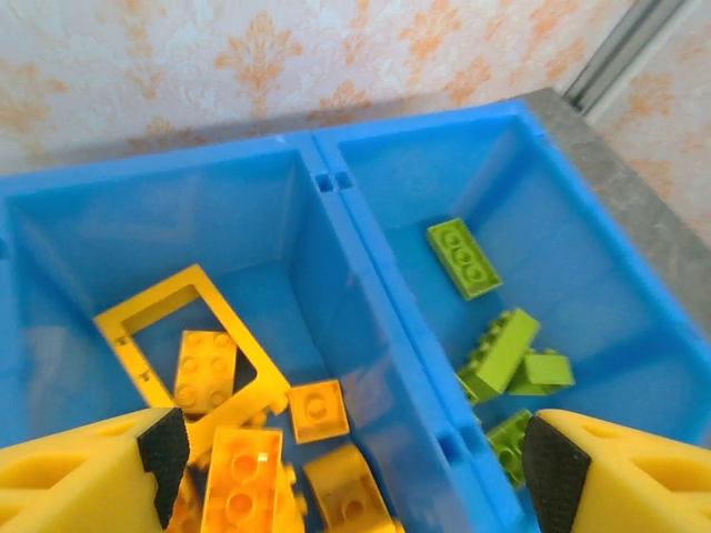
Is the orange brick at (319, 419) narrow enough to fit in the gripper, which opens to 0.067 m? (Y/N)
Y
From the bright blue plastic bin at (482, 166), in which camera directions and by how much does the green brick at (450, 238) lie? Left/right, up/down, forward/back please. No need to be exact.
left by 0.02 m / down by 0.05 m / forward by 0.03 m
If the robot picked up the orange brick at (319, 419) and carried it over to the green brick at (450, 238), would it move up or down in the image?
up
